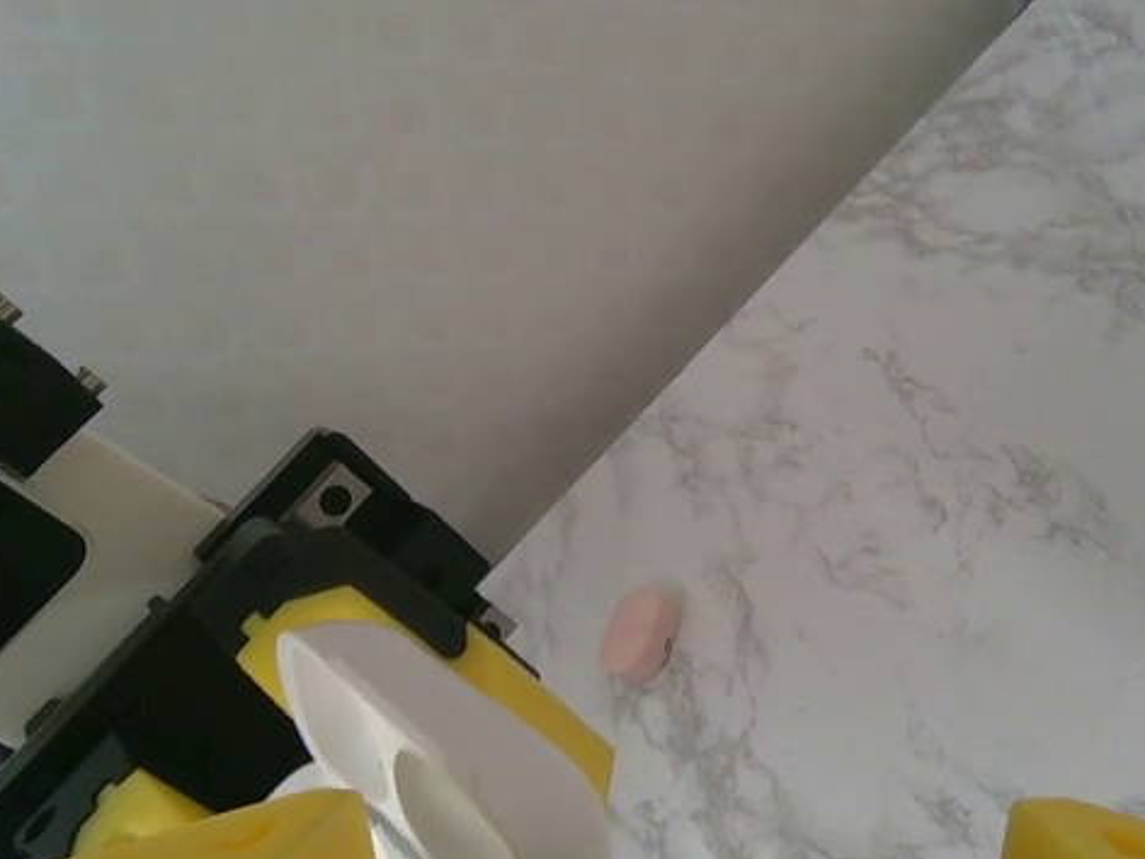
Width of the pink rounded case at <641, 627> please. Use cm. 4.4 centimetres
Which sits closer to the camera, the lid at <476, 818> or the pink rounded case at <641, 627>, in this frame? the lid
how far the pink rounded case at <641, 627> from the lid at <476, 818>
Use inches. 19.6 inches
